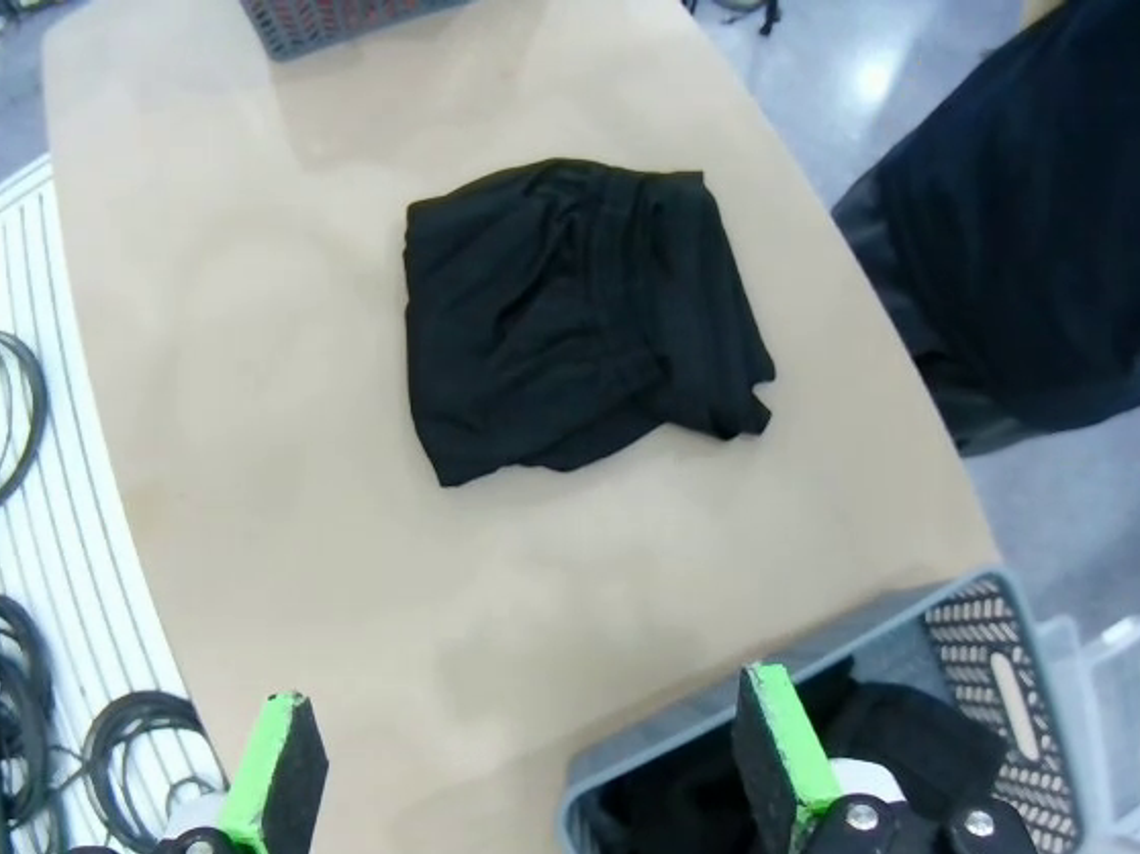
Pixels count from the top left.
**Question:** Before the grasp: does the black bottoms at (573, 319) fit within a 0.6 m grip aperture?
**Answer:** Yes.

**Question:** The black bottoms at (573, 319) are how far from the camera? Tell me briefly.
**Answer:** 0.482 m or so.

